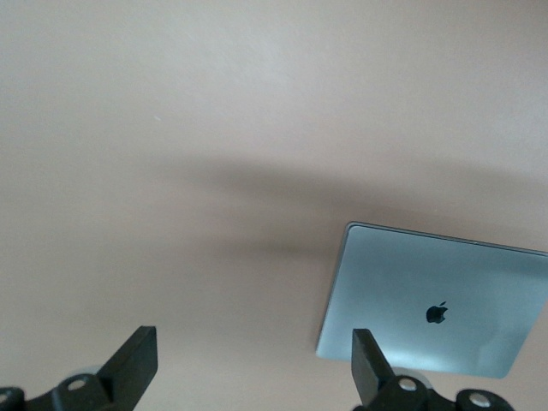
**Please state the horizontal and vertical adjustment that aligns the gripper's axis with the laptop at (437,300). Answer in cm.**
right by 23.7 centimetres and down by 9.3 centimetres

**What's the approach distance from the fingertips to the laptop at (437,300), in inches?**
11.7 inches

